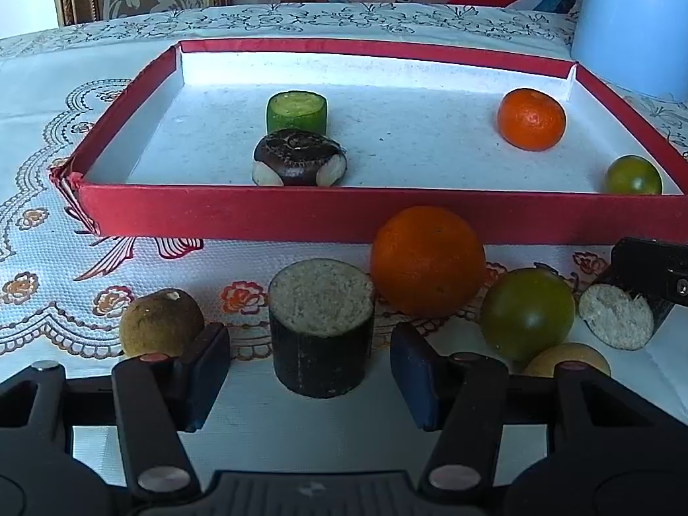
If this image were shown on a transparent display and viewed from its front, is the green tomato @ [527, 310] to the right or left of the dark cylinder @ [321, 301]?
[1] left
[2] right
2
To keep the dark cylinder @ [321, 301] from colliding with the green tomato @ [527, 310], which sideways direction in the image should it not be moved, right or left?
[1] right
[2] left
1
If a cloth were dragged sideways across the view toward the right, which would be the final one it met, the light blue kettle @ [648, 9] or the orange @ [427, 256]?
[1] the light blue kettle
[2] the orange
1
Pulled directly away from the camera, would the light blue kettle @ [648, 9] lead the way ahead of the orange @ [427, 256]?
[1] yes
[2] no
1
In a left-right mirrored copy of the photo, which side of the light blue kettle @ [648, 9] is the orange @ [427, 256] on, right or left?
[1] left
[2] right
2
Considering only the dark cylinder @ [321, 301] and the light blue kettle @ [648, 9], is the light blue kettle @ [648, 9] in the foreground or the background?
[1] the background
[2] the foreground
1
